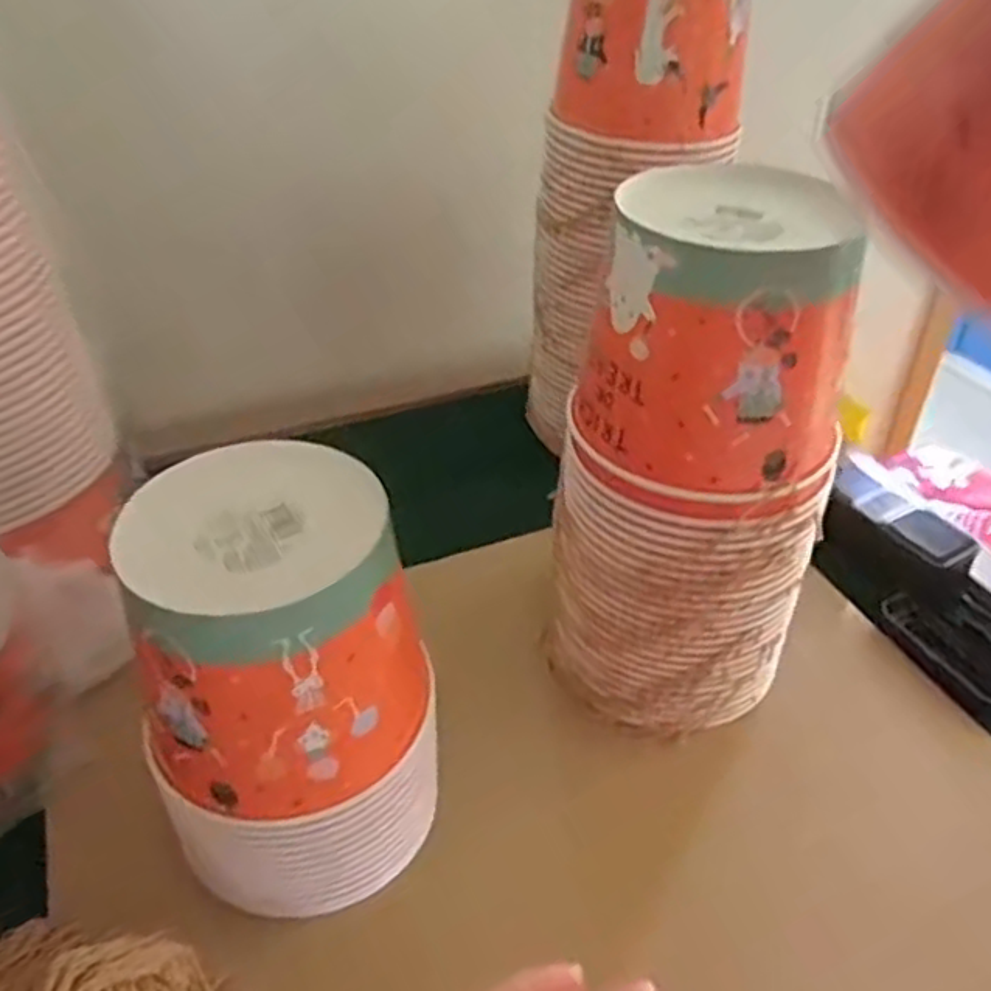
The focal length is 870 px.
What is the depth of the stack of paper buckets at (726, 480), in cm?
53.3
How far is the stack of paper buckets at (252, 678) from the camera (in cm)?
47.4
